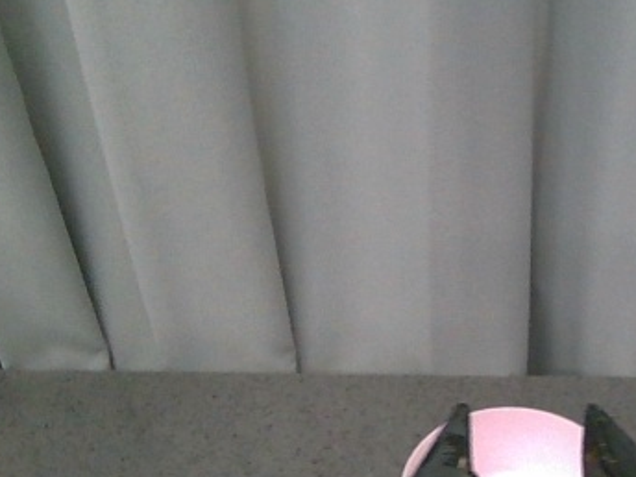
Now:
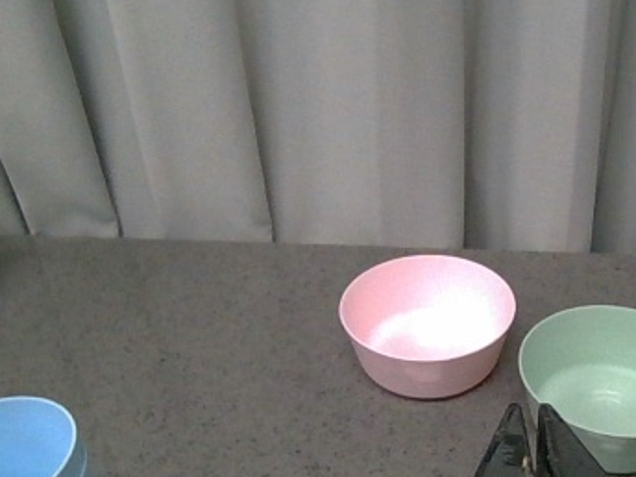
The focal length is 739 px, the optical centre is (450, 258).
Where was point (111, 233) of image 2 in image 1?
[101, 365]
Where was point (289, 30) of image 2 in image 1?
[319, 127]
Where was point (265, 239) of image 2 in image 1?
[288, 369]
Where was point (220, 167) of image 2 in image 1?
[234, 290]
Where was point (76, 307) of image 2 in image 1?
out of view
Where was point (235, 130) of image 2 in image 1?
[252, 247]
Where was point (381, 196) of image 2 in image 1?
[431, 319]
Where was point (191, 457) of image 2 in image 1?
out of view
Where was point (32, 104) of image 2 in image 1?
out of view
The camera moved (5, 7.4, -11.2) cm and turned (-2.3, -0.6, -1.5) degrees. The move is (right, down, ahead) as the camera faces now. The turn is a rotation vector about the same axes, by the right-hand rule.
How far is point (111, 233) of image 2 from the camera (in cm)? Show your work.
Same point in image 1: (101, 365)
Lens distortion: small
Without the rotation = (101, 365) rotated by (2.3, 0.6, 1.5) degrees = (110, 325)
Parallax in y = 325 - 233 = 92 px
Pixels from centre = 325 - 258 = 67 px
Depth = (focal length · move down - pixels from centre · move ahead) / parallax = (739 · 7.4 - 67 · (-11.2)) / 92 = (5468.6 - (-750.4)) / 92 = 6219 / 92 = 67.6 cm
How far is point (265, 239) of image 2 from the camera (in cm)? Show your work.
Same point in image 1: (288, 369)
Lens distortion: small
Without the rotation = (288, 369) rotated by (2.3, 0.6, 1.5) degrees = (294, 334)
Parallax in y = 334 - 239 = 95 px
Pixels from centre = 334 - 258 = 76 px
Depth = (focal length · move down - pixels from centre · move ahead) / parallax = (739 · 7.4 - 76 · (-11.2)) / 95 = (5468.6 - (-851.2)) / 95 = 6319.8 / 95 = 66.5 cm
